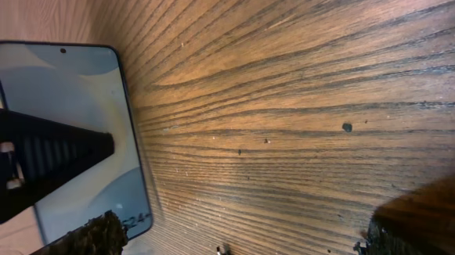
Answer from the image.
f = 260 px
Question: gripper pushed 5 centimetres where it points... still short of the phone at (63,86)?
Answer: Yep

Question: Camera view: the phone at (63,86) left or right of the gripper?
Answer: Left

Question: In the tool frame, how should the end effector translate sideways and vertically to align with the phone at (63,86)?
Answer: Left: 13.2 centimetres, up: 2.8 centimetres

